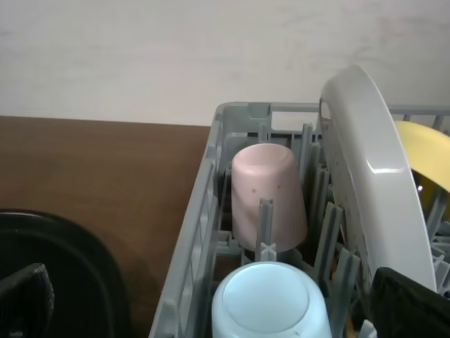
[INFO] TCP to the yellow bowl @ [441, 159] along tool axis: 190 mm
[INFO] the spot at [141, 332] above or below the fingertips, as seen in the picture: below
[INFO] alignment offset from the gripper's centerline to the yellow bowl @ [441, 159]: right 200 mm; down 47 mm
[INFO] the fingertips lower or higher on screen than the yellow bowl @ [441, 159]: lower
